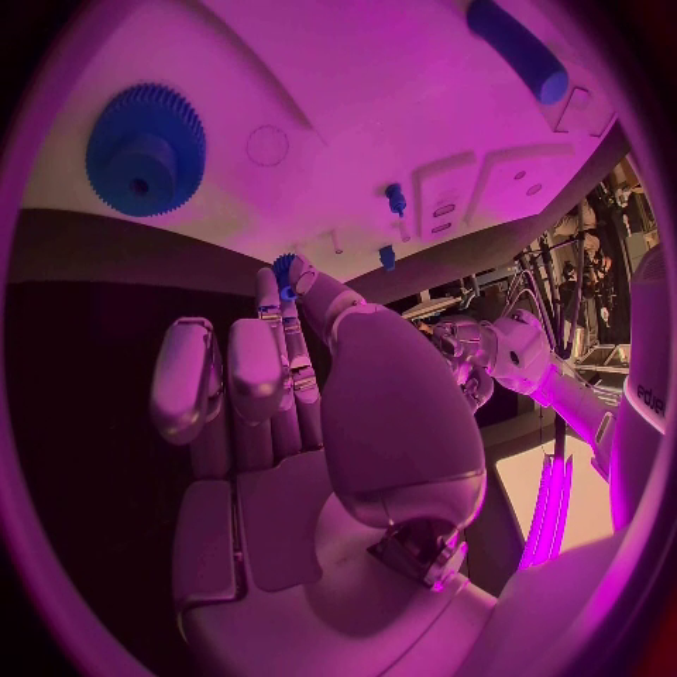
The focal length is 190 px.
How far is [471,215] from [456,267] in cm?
27.8

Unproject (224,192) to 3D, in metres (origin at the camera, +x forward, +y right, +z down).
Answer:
(0.093, -0.067, -0.073)

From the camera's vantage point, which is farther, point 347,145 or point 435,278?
point 435,278

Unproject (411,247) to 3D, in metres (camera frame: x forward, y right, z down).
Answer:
(0.246, 0.111, -0.105)

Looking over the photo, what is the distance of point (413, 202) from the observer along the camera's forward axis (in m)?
0.15

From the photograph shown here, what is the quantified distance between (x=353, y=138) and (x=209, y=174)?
8.3 cm

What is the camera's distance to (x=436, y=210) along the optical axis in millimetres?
154

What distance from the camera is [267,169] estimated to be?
9.0 centimetres

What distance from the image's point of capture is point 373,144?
0.295 feet

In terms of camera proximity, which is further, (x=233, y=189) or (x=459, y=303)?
(x=459, y=303)

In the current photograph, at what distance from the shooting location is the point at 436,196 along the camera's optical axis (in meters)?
0.13

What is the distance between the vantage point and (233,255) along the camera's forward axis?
165mm

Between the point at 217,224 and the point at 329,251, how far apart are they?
12.4cm

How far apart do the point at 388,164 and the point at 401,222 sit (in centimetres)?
8.2

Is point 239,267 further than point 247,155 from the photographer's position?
Yes

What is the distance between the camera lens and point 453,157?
3.88 inches

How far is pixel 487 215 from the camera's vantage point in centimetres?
17.0

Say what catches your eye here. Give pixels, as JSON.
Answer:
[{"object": "small blue gear", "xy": [287, 270]}, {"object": "large blue gear", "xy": [147, 148]}]
